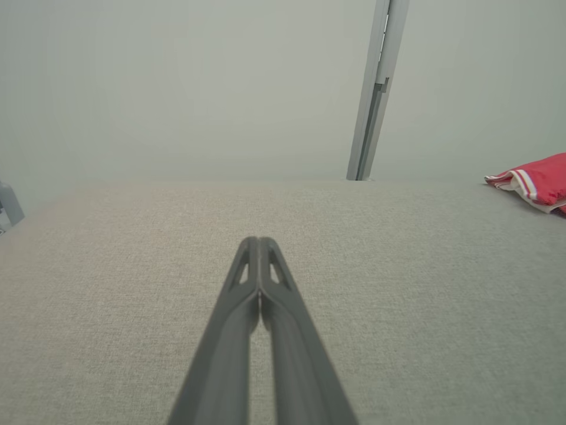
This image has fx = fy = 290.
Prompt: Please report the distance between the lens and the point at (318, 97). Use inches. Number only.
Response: 27.7

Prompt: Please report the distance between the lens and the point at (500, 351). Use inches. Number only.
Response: 8.6

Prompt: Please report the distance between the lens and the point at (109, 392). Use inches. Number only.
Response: 7.0

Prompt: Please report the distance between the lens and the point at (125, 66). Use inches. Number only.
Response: 24.3

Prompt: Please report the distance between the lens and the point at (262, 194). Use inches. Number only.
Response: 17.0

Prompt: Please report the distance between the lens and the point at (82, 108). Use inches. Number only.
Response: 25.8

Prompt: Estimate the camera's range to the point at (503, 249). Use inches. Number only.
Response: 12.6

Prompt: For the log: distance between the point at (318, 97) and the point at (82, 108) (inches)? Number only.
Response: 22.5

